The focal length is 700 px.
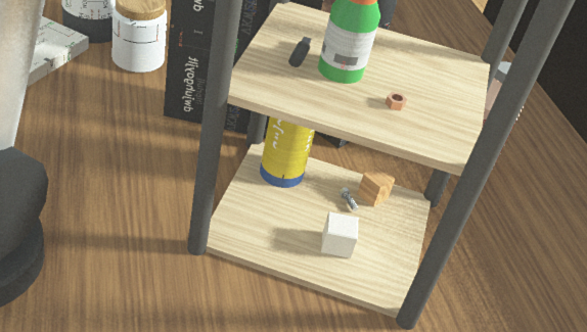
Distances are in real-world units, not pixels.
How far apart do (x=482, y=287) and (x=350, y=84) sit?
0.937 feet

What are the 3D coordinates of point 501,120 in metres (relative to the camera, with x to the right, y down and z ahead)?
(0.157, -0.035, 0.541)

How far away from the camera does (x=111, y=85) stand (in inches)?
36.67

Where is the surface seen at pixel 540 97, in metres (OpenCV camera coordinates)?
(0.378, -0.105, 1.099)

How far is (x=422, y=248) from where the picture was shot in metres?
0.805

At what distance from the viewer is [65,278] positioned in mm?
682

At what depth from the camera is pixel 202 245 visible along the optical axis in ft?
2.387

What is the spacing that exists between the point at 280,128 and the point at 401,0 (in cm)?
59.6

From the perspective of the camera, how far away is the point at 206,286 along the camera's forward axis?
70.7 centimetres

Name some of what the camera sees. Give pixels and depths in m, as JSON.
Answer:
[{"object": "cube", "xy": [340, 235], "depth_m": 0.738}, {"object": "bottle", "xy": [351, 31], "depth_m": 0.618}, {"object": "nut", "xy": [396, 101], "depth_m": 0.631}, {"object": "block", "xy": [375, 186], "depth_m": 0.813}]

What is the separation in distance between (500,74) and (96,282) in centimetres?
52.5

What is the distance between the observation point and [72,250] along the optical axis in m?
0.709

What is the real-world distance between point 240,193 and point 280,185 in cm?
5.0

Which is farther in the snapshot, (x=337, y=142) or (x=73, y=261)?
(x=337, y=142)

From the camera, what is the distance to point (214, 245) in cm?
73.8

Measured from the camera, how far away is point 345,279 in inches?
28.99

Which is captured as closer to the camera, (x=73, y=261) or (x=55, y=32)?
(x=73, y=261)
